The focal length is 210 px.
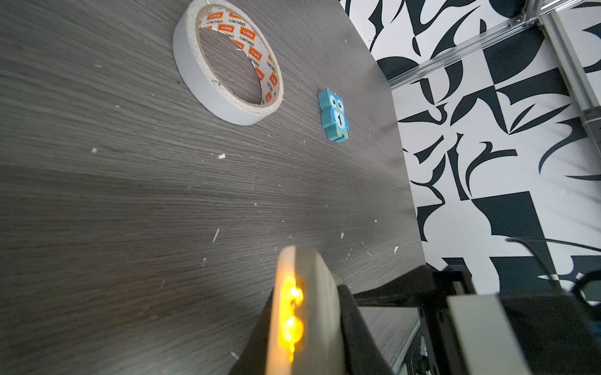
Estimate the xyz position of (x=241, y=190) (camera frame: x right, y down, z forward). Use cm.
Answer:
(-5.6, 0.9, 17.7)

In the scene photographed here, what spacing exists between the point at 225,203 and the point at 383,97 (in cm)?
65.5

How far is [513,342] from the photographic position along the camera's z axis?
87 mm

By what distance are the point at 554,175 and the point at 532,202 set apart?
82mm

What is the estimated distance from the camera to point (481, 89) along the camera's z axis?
0.69 meters

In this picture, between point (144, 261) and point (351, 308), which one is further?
point (144, 261)

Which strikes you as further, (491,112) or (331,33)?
(491,112)

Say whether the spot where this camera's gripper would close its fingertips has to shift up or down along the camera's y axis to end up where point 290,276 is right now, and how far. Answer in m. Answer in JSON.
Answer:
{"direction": "up", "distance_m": 0.022}

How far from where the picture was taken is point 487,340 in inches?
3.60

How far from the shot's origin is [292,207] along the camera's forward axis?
0.22 meters

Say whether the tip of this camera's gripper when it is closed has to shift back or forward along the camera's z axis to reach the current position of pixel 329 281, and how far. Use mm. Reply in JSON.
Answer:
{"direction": "back", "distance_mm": 22}

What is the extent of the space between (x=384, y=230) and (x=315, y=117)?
26.6 centimetres

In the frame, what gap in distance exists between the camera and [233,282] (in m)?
0.16

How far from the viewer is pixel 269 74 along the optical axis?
0.701 feet

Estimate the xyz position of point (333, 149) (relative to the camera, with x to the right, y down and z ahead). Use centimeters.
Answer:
(4.1, -4.4, 32.8)

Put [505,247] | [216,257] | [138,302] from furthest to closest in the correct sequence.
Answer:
1. [505,247]
2. [216,257]
3. [138,302]

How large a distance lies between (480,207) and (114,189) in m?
0.84

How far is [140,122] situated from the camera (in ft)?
0.42

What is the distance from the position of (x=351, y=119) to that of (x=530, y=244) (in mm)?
618

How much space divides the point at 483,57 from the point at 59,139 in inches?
38.99

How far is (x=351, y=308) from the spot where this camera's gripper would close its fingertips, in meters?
0.02

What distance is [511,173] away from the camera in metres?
0.62

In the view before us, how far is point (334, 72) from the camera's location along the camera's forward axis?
0.39 metres

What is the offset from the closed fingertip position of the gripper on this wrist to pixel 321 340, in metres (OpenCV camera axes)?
(0.005, -0.009, -0.036)

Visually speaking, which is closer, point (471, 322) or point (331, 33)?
point (471, 322)

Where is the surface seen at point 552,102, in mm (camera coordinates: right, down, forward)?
(687, -202, 587)

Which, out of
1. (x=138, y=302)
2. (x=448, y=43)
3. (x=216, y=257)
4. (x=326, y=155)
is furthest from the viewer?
(x=448, y=43)
